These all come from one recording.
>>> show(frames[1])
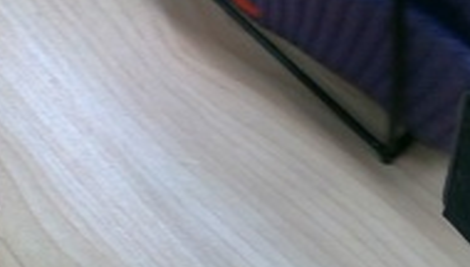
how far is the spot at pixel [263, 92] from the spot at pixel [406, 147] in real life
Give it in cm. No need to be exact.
6
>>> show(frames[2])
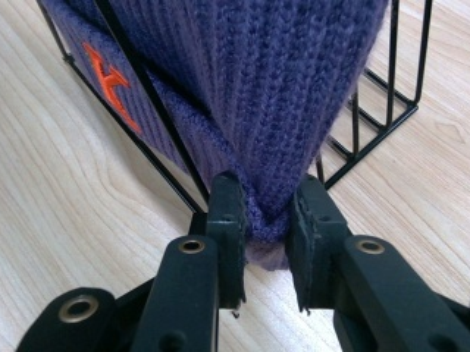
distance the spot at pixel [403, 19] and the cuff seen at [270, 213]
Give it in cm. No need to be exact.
25
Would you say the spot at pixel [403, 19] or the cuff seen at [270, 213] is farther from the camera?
spot at pixel [403, 19]
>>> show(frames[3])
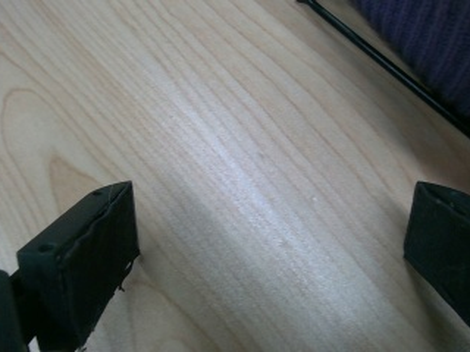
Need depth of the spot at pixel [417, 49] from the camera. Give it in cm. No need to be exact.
11
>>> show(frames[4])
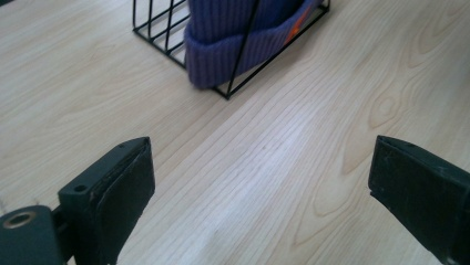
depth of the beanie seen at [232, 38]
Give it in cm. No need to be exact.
20
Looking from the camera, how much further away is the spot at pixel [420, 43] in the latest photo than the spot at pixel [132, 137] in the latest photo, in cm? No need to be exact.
5
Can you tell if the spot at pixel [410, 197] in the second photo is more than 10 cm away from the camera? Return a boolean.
True
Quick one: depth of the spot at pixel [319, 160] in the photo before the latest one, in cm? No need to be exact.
11
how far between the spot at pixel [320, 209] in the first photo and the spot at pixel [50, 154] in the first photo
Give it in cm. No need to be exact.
10
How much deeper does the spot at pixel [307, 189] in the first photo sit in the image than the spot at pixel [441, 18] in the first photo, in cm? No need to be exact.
4
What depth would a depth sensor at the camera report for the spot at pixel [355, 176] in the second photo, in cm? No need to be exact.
19
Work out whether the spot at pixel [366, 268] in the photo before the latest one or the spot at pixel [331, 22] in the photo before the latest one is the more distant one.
spot at pixel [331, 22] in the photo before the latest one
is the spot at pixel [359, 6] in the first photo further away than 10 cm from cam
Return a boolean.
True
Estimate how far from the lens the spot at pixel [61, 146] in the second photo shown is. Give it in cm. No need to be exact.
20
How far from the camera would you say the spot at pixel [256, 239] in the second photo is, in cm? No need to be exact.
9
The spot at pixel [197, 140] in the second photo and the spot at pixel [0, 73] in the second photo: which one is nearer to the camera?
spot at pixel [197, 140] in the second photo
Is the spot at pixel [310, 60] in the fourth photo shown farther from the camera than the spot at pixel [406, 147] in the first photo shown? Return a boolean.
True
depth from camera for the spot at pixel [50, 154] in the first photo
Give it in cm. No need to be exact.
19
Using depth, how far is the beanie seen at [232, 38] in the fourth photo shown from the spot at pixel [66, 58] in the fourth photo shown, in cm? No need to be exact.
21
